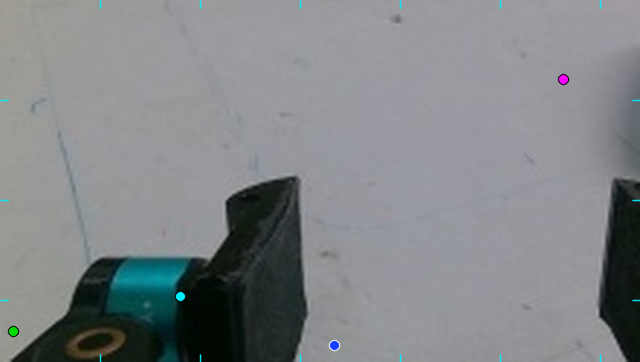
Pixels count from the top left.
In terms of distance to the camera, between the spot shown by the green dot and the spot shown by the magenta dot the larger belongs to the spot shown by the magenta dot.
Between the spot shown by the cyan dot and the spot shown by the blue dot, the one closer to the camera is the spot shown by the cyan dot.
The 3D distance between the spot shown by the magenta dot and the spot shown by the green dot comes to 21.6 cm.
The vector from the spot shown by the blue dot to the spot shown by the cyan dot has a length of 9.3 cm.
